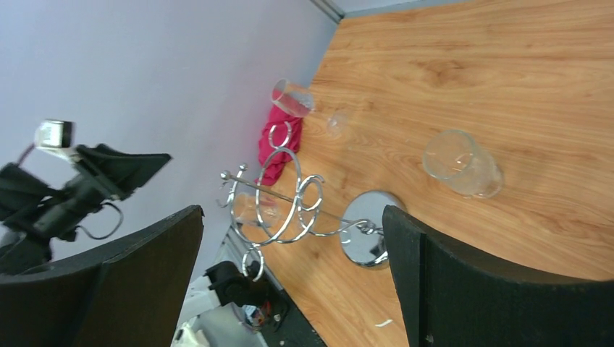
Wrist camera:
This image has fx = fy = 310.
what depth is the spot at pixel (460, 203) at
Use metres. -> 0.476 metres.
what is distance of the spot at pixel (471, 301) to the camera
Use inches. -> 2.8 inches.
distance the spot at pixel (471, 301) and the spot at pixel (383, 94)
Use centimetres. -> 65.5 centimetres.
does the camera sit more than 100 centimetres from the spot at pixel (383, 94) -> No.
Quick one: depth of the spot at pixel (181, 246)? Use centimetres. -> 12.3 centimetres.
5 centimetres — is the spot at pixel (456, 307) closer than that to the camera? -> No.
